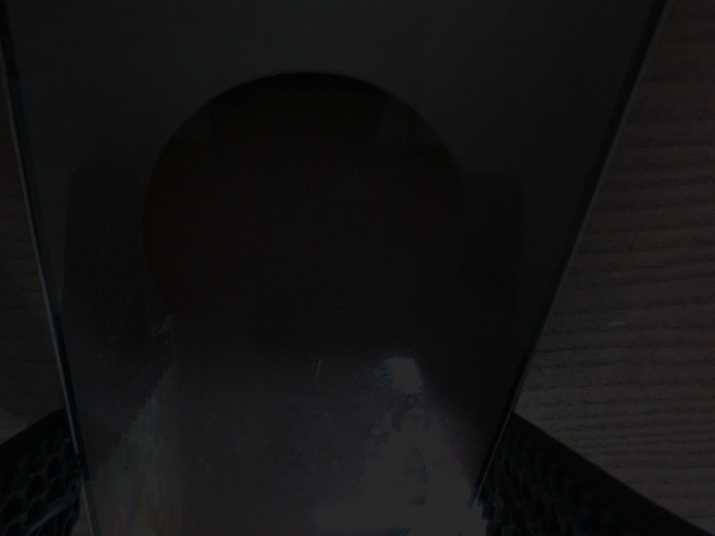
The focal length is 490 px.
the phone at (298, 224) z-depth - 78 mm.
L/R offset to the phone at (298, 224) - Right 3 mm.
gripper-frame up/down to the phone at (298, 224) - Up 44 mm.
